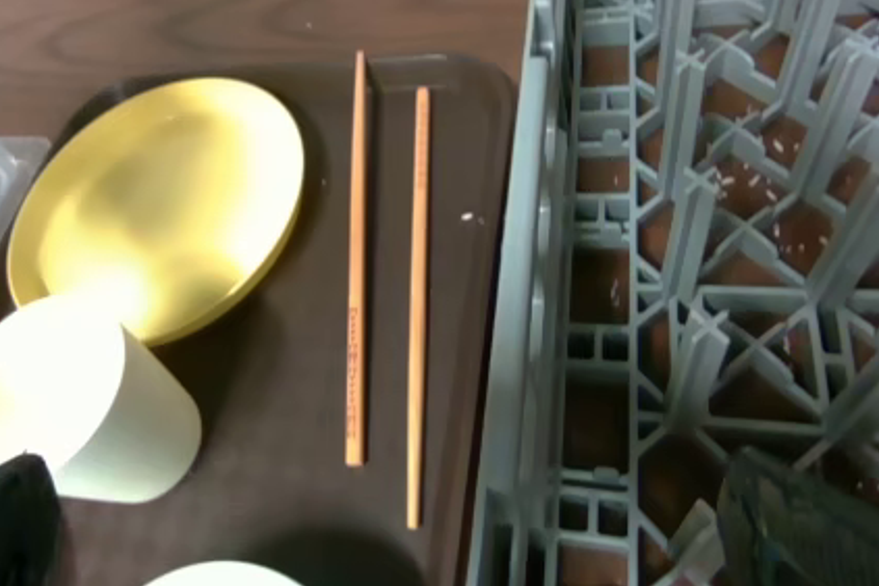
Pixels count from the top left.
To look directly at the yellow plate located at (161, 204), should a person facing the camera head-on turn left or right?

Right

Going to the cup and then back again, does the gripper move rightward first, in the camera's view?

No

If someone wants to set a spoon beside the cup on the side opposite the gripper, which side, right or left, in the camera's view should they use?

Left

